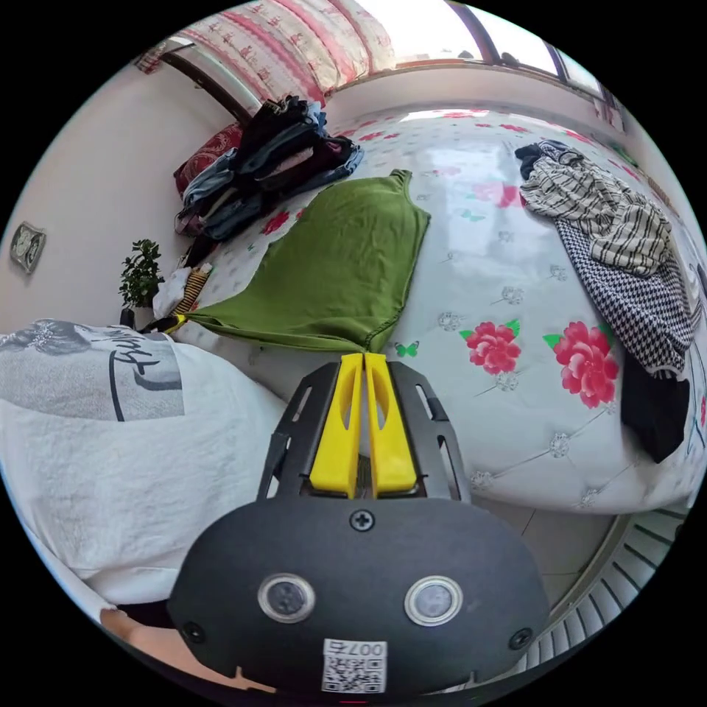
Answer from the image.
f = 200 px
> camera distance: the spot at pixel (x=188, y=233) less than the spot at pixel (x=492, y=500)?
No
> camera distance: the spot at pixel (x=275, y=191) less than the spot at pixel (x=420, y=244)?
No
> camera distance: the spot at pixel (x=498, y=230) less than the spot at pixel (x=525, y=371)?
No
